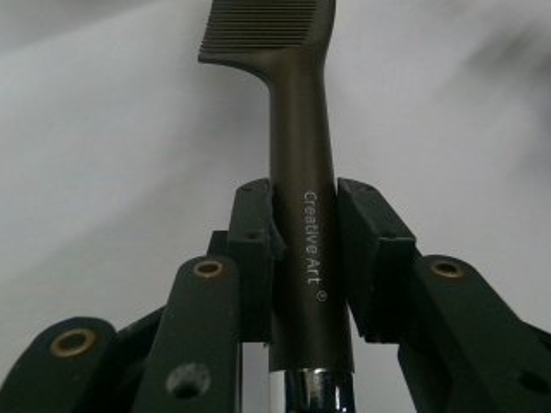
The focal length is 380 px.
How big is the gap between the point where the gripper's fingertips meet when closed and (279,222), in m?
0.02

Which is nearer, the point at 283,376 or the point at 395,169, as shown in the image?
the point at 283,376

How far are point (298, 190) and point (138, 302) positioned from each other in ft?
0.24

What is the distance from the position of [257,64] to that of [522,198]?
0.606 ft

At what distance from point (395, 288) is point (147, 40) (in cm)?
16.9

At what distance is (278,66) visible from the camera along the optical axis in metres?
0.12

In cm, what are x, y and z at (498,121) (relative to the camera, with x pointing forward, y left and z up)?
(24.8, -14.6, 5.6)

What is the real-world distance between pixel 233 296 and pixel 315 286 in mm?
27

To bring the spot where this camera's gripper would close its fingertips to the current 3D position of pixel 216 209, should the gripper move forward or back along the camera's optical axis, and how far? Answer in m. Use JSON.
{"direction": "forward", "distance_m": 0.042}

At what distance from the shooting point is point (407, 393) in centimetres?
14.6

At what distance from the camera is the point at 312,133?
101 millimetres

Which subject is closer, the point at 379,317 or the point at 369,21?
the point at 379,317

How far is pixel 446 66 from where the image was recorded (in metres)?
0.26

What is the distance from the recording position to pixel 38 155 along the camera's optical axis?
139 mm

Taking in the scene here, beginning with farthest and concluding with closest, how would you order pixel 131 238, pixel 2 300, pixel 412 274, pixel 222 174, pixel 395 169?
pixel 395 169
pixel 222 174
pixel 131 238
pixel 2 300
pixel 412 274

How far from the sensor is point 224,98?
0.595ft

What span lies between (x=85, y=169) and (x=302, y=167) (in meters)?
0.09

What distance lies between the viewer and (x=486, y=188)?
215 millimetres

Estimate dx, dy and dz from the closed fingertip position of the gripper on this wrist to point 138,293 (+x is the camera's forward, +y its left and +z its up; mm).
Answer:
(18, 55, -28)

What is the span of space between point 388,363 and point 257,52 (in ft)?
0.41

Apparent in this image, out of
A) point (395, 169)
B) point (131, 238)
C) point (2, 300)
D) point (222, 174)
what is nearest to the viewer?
point (2, 300)

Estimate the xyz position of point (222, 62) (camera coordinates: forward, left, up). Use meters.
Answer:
(0.128, 0.018, 0.049)

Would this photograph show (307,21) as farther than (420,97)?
No

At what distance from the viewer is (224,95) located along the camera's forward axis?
0.18 meters

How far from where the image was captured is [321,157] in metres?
0.10

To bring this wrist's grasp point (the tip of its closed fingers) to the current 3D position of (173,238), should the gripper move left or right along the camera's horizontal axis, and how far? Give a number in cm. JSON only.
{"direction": "left", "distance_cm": 4.6}

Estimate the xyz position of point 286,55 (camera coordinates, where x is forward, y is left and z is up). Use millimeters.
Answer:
(120, -3, 48)
